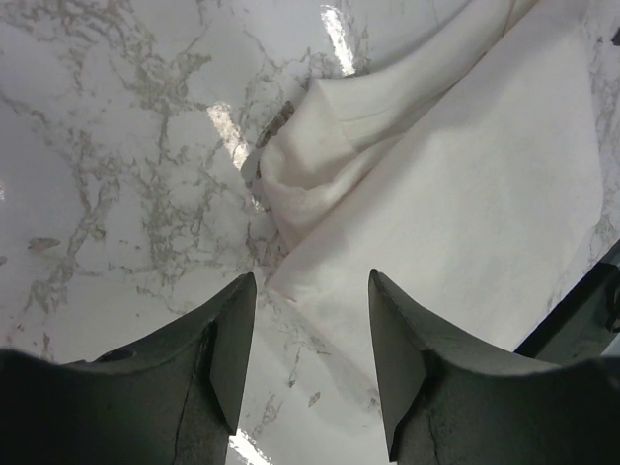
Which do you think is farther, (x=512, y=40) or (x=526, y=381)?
(x=512, y=40)

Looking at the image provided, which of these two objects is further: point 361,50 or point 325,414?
point 325,414

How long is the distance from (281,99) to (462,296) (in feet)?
0.503

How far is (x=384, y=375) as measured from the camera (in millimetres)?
114

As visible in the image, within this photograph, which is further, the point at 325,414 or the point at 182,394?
the point at 325,414

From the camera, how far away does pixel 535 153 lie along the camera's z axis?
0.236m

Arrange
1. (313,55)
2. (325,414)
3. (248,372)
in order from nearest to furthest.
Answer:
(313,55)
(248,372)
(325,414)

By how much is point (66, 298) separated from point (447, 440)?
152 mm

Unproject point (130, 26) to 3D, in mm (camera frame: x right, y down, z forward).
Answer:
(-66, -76, 141)

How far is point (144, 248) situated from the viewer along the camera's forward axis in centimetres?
16.5

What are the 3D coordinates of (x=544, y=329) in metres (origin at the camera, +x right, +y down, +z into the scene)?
(0.240, 0.099, 0.389)

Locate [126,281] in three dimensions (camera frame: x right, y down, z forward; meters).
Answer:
(-0.078, 0.021, 0.165)

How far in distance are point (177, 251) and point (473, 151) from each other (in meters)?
0.157

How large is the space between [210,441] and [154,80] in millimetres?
130

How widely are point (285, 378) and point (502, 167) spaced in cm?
17.5

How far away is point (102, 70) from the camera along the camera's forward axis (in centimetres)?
14.0

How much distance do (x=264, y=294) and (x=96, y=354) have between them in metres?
0.080

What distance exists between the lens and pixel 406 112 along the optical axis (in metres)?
0.217

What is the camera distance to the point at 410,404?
8.4 cm

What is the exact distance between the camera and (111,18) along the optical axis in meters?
0.138

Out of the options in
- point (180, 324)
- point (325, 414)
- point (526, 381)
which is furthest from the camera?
point (325, 414)

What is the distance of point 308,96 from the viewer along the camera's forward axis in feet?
0.603

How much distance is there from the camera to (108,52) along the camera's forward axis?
14.0 centimetres
